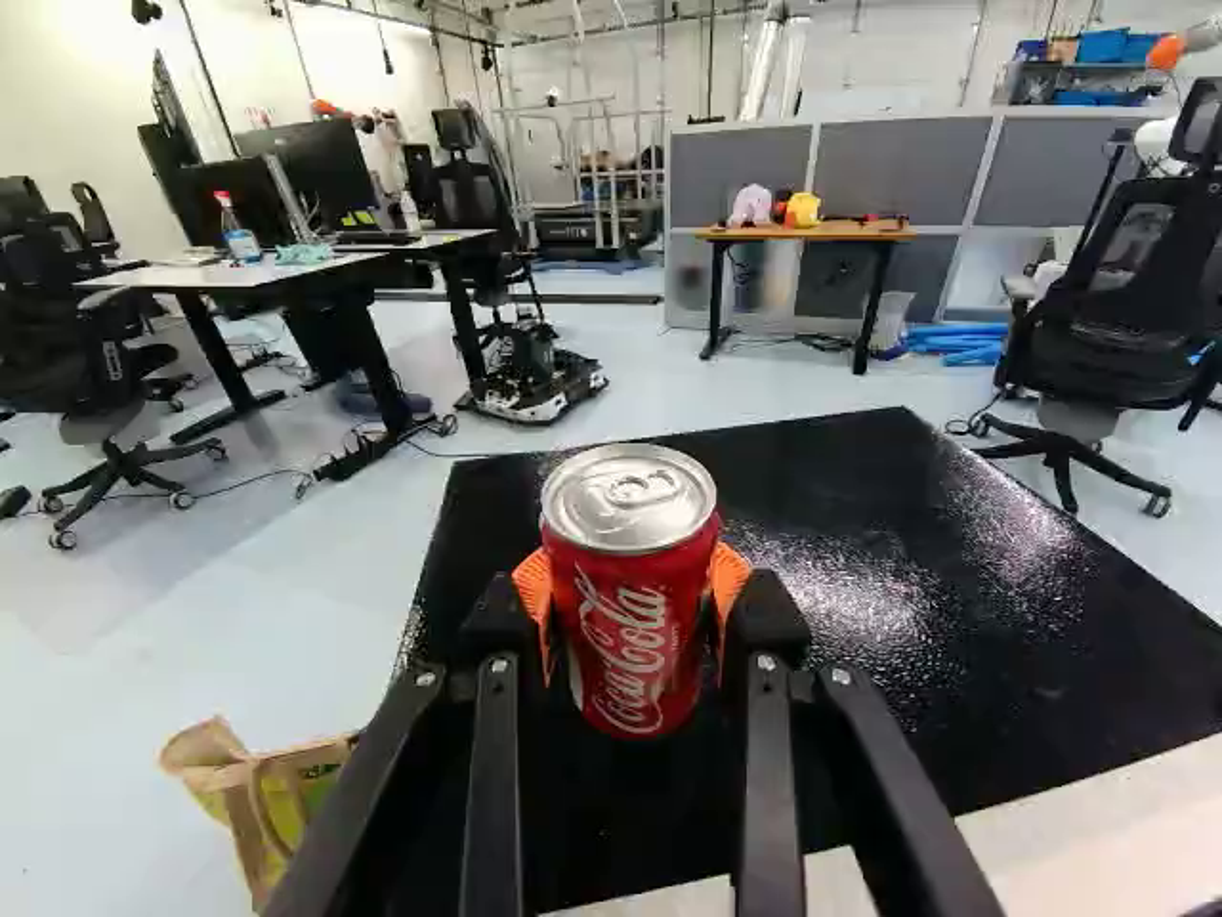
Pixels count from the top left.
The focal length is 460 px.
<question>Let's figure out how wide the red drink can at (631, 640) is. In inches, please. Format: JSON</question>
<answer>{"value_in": 2.0}</answer>
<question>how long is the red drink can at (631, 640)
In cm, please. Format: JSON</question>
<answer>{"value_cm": 11.6}</answer>
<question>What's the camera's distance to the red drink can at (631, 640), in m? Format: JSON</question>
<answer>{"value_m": 0.151}</answer>
